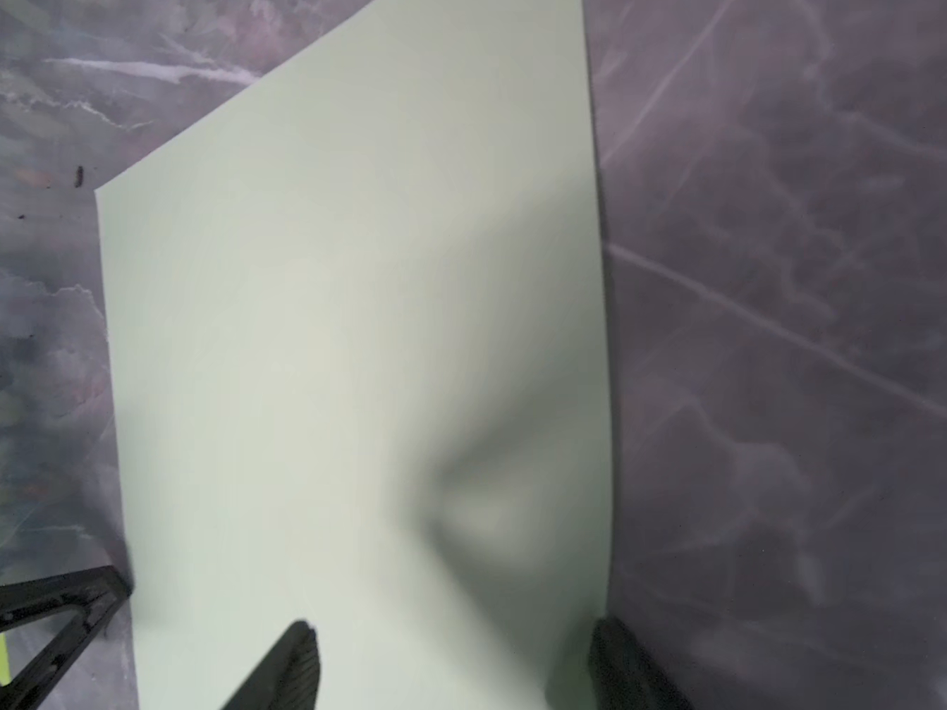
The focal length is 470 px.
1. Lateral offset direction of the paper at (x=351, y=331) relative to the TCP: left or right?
Left.
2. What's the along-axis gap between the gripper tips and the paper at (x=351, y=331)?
Around 5.2 centimetres.
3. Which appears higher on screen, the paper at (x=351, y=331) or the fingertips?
The paper at (x=351, y=331).
